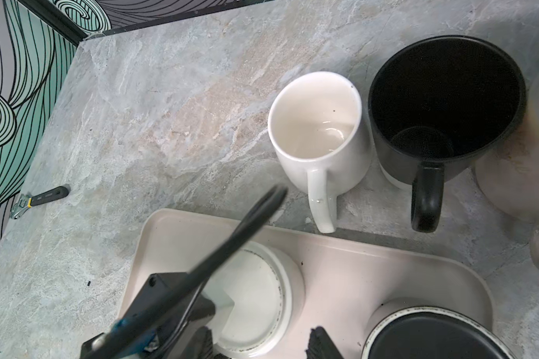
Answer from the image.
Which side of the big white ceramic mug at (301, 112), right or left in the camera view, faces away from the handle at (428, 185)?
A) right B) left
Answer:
B) left
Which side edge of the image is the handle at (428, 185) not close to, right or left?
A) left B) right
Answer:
A) left
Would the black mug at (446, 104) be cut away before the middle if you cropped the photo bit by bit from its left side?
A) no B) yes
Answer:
A) no
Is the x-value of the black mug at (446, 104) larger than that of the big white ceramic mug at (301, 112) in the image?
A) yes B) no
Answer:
A) yes
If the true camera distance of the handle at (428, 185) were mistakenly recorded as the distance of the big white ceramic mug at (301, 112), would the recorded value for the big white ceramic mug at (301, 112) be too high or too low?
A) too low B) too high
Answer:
A) too low
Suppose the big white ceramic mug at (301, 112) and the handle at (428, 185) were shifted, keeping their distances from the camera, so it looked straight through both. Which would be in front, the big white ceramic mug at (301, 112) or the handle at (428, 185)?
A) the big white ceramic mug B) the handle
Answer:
B) the handle
